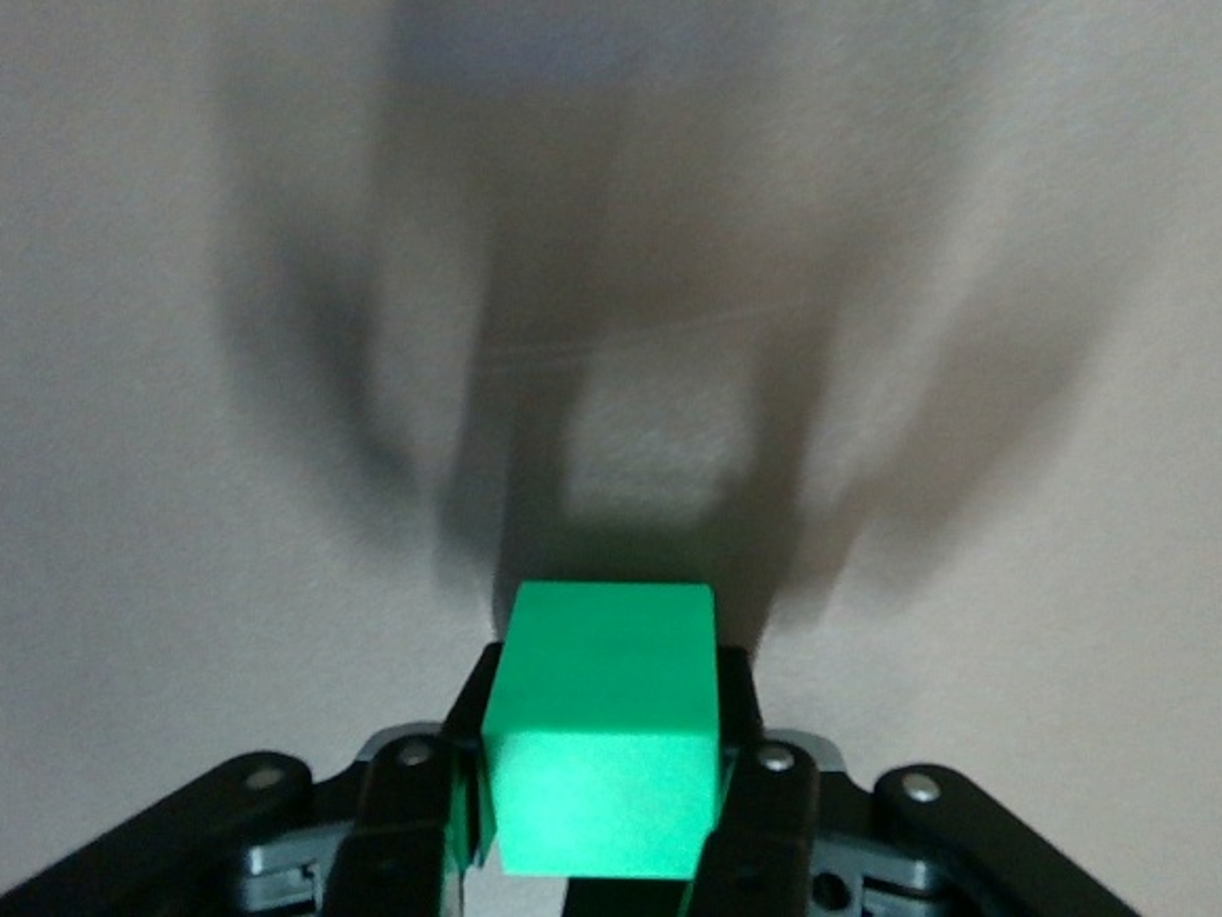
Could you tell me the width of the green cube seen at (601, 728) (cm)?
About 3 cm.
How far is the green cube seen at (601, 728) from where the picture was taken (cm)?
12 cm from the camera.
